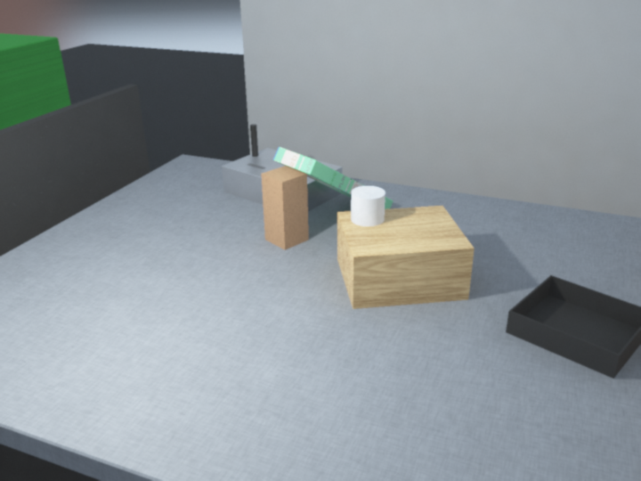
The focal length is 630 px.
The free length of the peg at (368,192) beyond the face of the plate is 40 millimeters.
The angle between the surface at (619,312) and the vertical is 0°.
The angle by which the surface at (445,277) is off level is 90°.
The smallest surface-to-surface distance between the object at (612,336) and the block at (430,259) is 70 millimeters.
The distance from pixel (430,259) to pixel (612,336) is 226 millimeters.
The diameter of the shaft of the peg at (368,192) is 45 millimeters.
